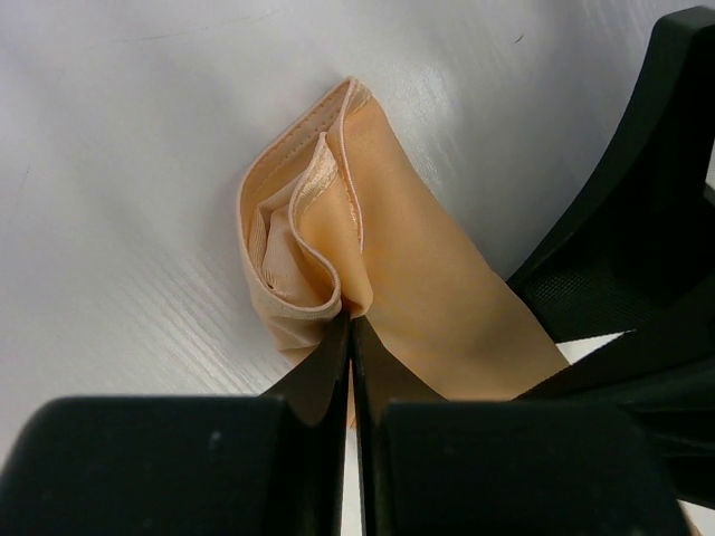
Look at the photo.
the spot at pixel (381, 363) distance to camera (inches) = 4.0
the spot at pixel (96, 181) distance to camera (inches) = 5.2
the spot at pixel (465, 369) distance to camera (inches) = 6.2
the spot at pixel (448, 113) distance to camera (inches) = 5.8
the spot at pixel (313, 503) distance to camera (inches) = 2.2
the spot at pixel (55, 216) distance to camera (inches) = 5.2
